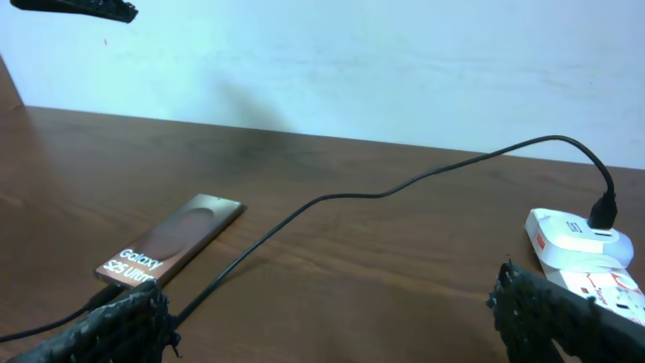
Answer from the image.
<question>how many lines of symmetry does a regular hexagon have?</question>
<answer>A regular hexagon has six lines of symmetry.</answer>
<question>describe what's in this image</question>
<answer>A brown wood-look table against a pale wall holds a Galaxy S25 Ultra-labelled item and a white device with a black cable plugged in, with dark gripper fingers at the bottom edge.</answer>
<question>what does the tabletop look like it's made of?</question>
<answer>Brown wood, or a wood-look finish.</answer>
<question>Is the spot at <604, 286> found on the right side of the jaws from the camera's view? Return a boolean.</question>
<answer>true</answer>
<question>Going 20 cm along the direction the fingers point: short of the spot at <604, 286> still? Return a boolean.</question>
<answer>false</answer>
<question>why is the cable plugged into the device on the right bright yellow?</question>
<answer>It's black, not yellow.</answer>
